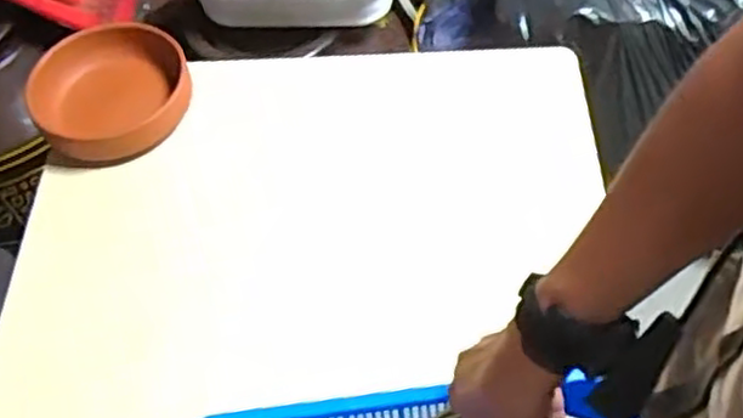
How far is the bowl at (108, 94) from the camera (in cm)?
91.3
